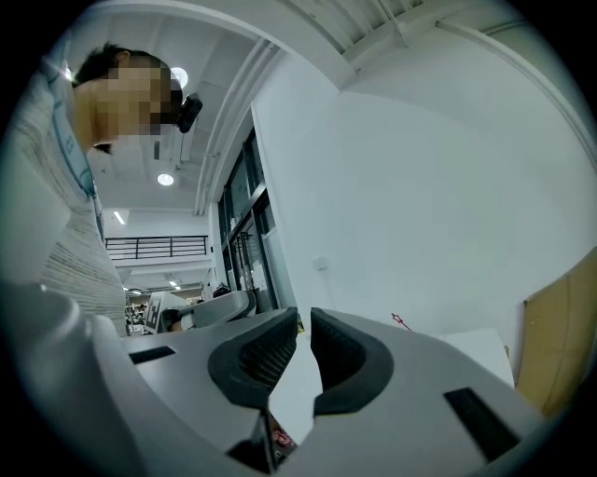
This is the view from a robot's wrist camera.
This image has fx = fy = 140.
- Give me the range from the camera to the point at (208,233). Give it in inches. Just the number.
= 199.1
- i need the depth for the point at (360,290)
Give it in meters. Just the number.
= 0.792
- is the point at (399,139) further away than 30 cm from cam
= yes
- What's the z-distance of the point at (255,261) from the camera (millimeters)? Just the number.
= 2551
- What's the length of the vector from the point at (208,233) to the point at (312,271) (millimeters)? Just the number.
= 5493
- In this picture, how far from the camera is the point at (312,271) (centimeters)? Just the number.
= 107.8
